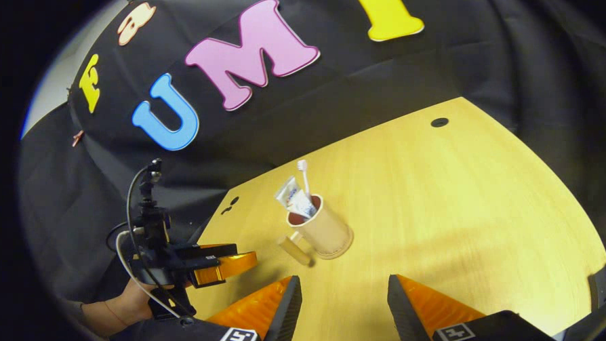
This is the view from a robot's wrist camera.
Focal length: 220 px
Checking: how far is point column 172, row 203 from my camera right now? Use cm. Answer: I'd estimate 101.5 cm.
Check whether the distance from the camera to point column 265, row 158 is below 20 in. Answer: No.
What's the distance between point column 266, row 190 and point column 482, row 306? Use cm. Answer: About 75.3 cm apart.
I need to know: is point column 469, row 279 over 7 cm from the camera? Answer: Yes.
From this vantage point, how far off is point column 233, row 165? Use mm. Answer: Roughly 905 mm from the viewpoint.
